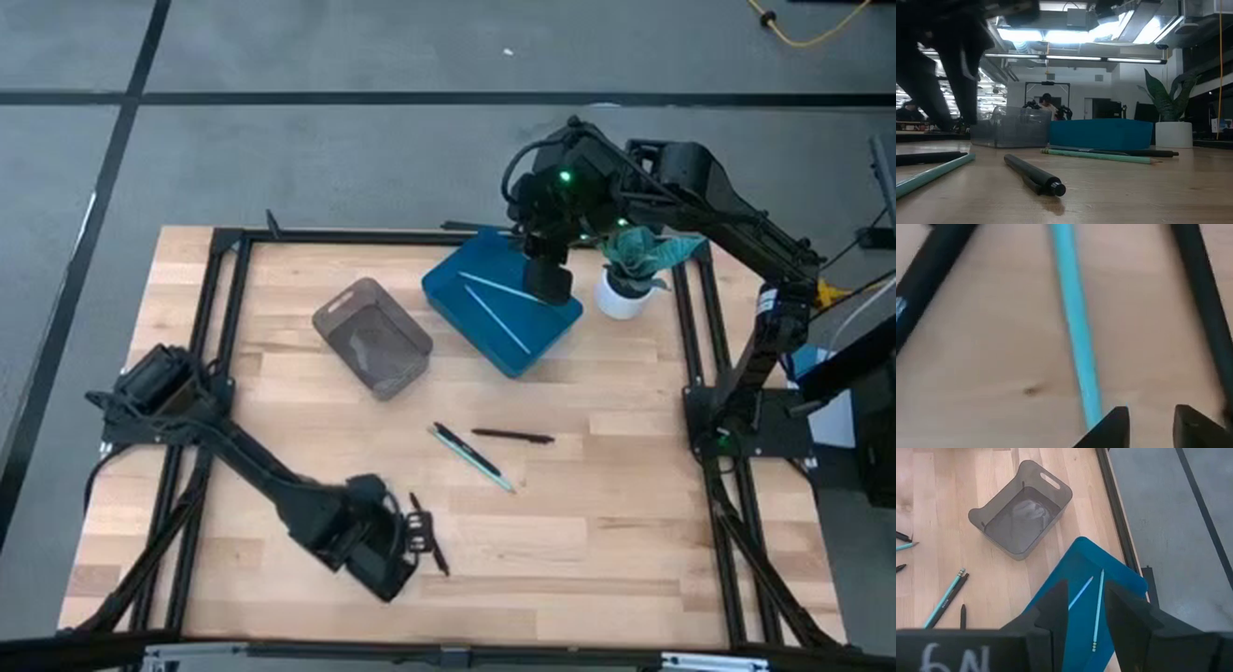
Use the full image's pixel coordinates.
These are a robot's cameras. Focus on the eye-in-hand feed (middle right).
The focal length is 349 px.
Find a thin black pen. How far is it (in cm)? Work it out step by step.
Location: (1207, 301)
Edges: (1198, 318), (1223, 311)
Size in the image = √((1223 − 1198)² + (318 − 311)²) = 26 px
Actual size ≈ 1.0 cm
Depth = focal length × actual size / size in the image = 349 × 1.0 / 26 = 13.4 cm
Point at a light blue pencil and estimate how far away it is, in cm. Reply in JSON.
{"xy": [1069, 285], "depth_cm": 12.3}
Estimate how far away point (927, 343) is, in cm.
11.7
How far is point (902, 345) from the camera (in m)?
0.11
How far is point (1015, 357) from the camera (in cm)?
12.8
